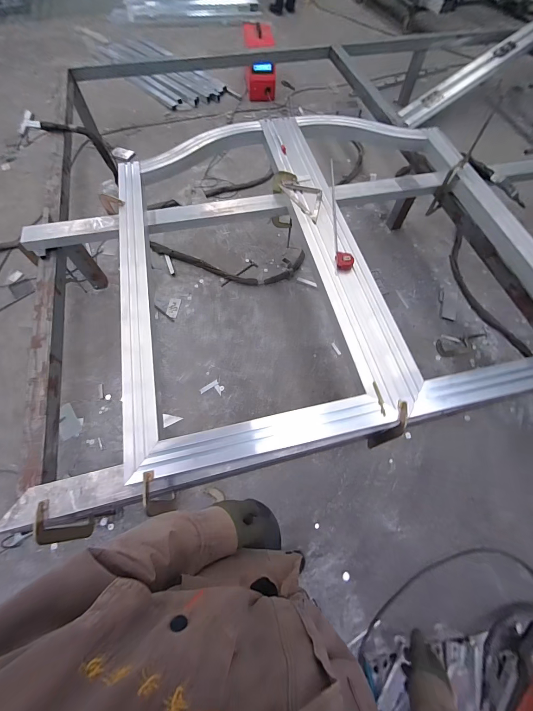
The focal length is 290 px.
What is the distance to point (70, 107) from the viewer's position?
1955 millimetres

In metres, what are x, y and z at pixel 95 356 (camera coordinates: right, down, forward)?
(-0.968, 0.007, 1.653)

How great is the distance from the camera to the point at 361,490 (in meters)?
1.375

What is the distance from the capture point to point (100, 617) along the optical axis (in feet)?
0.709

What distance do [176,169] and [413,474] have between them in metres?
1.984

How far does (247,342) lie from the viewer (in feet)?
5.549

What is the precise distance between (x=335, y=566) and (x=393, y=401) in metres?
0.834

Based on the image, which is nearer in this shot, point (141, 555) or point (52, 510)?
point (141, 555)

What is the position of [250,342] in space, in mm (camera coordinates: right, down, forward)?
(-93, -74, 1694)

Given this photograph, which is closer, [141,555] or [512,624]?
[141,555]

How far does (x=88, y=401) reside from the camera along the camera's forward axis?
156.0cm

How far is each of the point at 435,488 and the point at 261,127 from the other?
2.062 meters

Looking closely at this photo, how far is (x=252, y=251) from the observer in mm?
2026

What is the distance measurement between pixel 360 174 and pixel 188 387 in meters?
2.219

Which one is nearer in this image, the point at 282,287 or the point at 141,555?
the point at 141,555

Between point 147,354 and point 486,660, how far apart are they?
1.668 meters

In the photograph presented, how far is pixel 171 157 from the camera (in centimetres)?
149.3

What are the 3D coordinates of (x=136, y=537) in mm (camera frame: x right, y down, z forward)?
(-190, 266, 427)

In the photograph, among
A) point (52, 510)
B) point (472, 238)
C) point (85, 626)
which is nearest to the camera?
point (85, 626)

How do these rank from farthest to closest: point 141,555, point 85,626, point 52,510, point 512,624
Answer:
point 512,624 → point 52,510 → point 141,555 → point 85,626

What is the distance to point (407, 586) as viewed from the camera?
1.223 meters

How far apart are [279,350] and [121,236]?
3.135 feet

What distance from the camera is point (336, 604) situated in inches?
46.61
